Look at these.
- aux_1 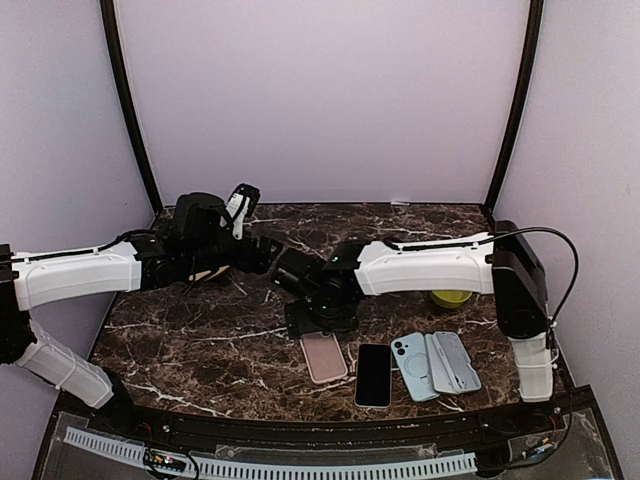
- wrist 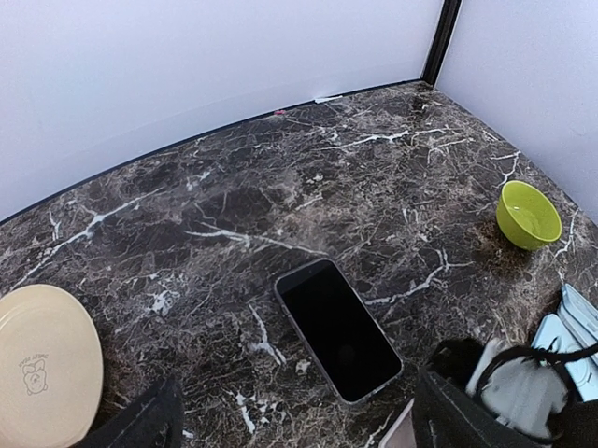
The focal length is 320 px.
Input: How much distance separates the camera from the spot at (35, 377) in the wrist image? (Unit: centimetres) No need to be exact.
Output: 24
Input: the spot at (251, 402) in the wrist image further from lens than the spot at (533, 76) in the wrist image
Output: no
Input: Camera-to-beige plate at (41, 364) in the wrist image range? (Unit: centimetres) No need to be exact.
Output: 25
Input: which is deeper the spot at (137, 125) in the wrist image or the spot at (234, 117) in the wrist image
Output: spot at (234, 117) in the wrist image
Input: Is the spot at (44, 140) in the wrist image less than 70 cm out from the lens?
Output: yes
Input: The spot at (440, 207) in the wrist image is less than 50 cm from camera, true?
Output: yes
